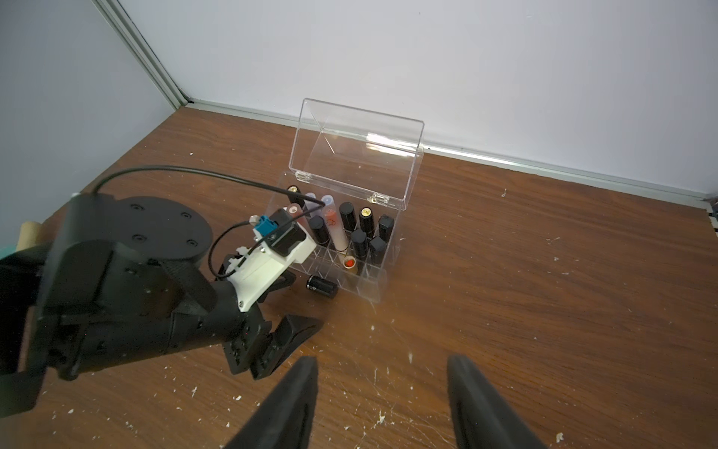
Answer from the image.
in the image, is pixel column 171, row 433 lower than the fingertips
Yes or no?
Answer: yes
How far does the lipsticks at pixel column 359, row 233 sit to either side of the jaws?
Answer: left by 17 mm
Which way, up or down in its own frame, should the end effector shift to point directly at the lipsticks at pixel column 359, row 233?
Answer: down
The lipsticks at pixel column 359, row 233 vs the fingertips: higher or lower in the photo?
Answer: higher
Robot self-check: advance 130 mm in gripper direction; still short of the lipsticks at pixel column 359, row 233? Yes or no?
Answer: yes
